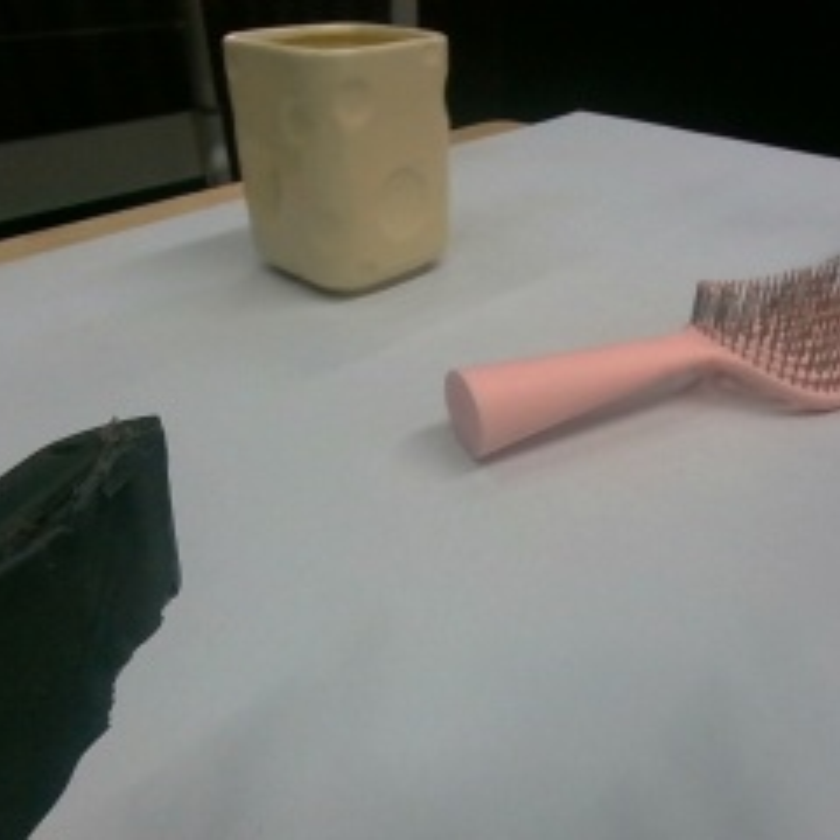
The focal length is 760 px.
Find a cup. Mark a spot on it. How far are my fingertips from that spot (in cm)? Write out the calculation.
Where the fingertips would meet: pixel (540, 471), depth ~ 11.4 cm
Cup: pixel (334, 82), depth ~ 31.0 cm
Ahead = object depth - fingertip depth = 31.0 - 11.4 = 19.6 cm
Right of the fingertips ~ -6.8 cm
Down from the fingertips ~ -14.6 cm
Total distance = sqrt(ahead**2 + right**2 + down**2) = sqrt(19.6**2 + (-6.8)**2 + (-14.6)**2) = 25.4 cm
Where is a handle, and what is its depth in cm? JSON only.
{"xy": [509, 397], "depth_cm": 24.8}
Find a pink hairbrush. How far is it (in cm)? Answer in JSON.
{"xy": [827, 334], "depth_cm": 30.4}
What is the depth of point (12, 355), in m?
0.319
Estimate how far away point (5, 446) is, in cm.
26.5
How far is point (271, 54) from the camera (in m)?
0.317
